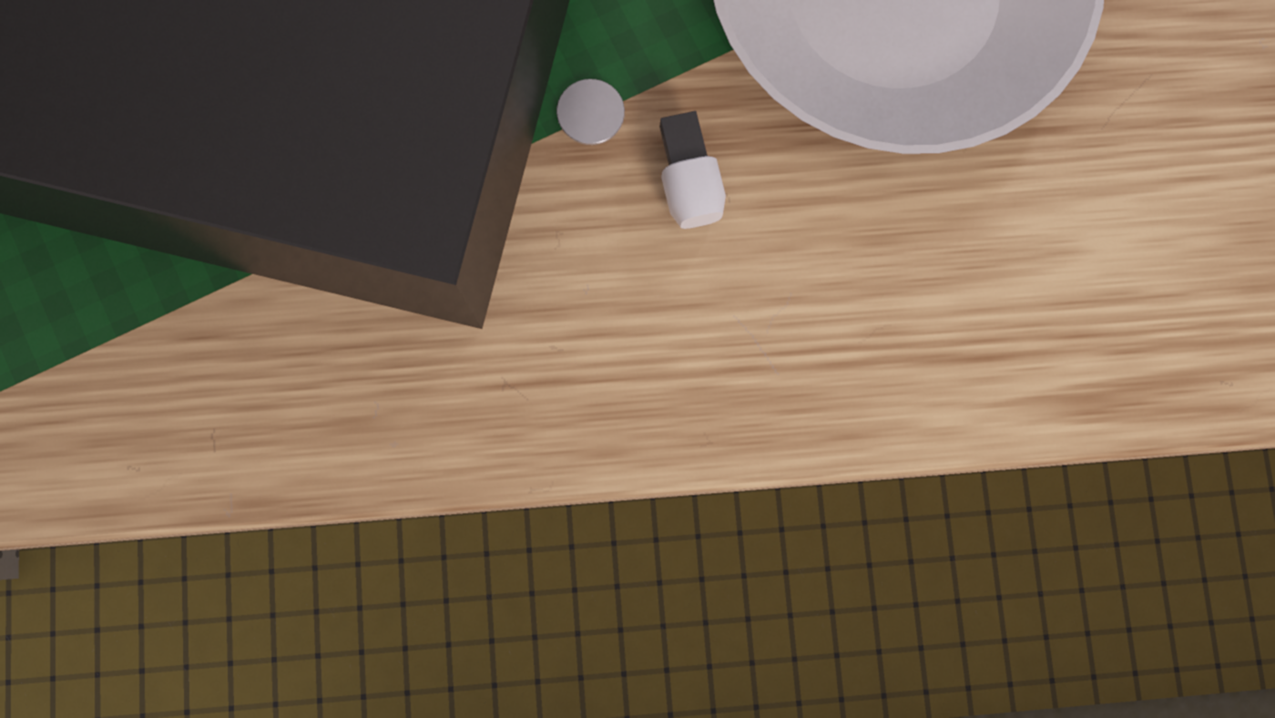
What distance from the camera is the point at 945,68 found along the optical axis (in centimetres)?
40.6

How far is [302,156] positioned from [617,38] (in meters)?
0.138

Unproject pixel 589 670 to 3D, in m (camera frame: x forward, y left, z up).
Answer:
(1.057, 0.046, -0.298)

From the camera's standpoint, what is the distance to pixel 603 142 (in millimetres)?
401

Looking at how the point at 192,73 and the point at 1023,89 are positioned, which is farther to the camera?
the point at 1023,89

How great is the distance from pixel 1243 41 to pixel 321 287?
1.156 ft

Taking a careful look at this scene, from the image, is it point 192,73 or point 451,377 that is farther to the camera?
point 451,377

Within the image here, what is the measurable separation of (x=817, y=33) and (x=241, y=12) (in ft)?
0.658

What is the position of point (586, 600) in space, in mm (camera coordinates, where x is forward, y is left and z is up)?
(1067, 50, -233)

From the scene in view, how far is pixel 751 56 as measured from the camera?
38.5cm

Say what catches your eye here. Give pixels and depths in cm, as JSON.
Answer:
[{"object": "coin", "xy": [590, 111], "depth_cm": 40.1}]

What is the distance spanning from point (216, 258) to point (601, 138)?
5.51 inches

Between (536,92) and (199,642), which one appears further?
(199,642)

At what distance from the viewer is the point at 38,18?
1.071 feet

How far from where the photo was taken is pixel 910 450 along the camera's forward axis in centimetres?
38.8

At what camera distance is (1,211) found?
15.17 inches

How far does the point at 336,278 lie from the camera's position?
356 mm

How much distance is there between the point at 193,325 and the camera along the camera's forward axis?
0.387 m
